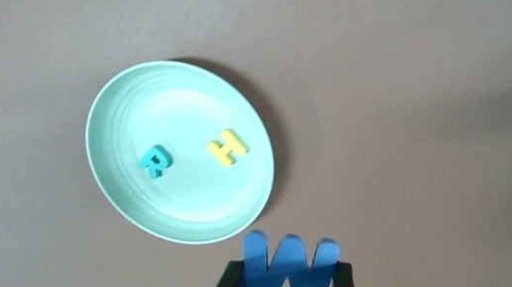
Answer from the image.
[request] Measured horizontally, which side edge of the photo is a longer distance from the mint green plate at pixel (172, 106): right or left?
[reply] Right
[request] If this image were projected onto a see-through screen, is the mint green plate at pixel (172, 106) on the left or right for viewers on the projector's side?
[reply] Left
